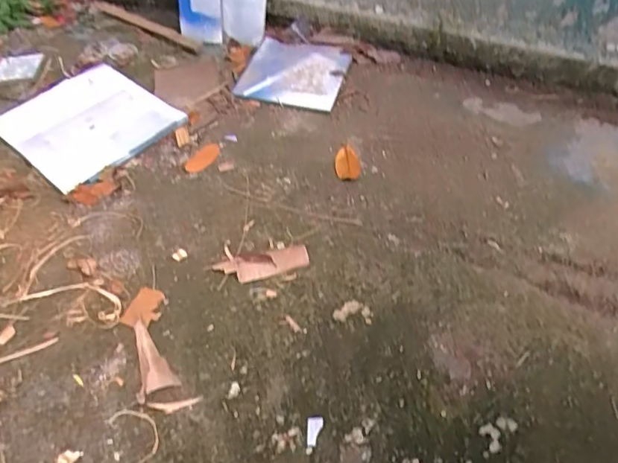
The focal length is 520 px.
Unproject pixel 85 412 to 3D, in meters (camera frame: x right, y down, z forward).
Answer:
(-0.428, 0.346, 0.989)

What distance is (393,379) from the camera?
1.019 metres

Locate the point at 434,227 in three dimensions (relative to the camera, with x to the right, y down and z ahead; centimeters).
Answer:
(31.6, -1.0, 129.6)

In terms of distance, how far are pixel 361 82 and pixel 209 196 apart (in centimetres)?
70.6

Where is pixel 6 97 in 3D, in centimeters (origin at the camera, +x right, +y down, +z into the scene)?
(-94.6, -41.8, 161.6)

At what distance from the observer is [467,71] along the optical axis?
1759 mm

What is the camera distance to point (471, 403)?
3.242ft

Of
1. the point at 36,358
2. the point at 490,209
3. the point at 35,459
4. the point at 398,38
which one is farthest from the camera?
the point at 398,38

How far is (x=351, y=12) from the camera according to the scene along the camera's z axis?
1.927 metres

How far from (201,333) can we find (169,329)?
0.069 metres

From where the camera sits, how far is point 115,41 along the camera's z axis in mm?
1893

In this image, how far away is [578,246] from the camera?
4.056ft

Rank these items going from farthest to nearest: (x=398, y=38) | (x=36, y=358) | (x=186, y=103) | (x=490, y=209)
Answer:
(x=398, y=38)
(x=186, y=103)
(x=490, y=209)
(x=36, y=358)

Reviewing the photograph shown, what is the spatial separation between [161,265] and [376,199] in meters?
0.572

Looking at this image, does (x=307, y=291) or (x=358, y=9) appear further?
(x=358, y=9)

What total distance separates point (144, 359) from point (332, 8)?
1462 millimetres

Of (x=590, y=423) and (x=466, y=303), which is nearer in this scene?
(x=590, y=423)

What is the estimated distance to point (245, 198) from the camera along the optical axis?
4.466 ft

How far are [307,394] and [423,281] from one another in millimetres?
379

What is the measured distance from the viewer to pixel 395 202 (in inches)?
53.40

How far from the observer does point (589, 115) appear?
5.213ft

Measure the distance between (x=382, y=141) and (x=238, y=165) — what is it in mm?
432

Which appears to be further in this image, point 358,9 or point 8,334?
point 358,9
